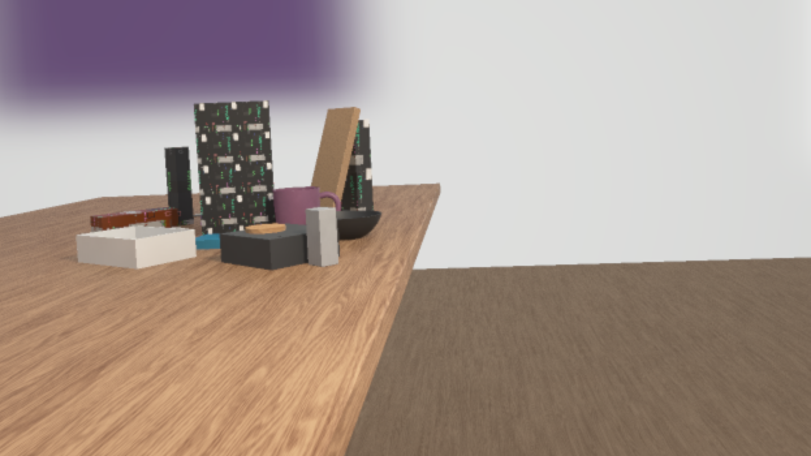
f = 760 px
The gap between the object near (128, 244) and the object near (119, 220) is 7.7 inches.
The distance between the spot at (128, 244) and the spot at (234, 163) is 12.2 inches.
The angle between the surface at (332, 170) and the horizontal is 71 deg.
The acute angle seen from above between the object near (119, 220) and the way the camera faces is 46 deg.
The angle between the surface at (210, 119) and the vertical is 0 deg.
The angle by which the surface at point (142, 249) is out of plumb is 0 deg.
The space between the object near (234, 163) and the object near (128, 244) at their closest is 5.5 inches.
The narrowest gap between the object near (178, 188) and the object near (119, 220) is 1.0 inches.
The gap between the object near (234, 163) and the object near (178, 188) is 6.1 inches.
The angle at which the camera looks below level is 8 deg.
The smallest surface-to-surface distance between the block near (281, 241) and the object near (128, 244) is 2.9 inches.
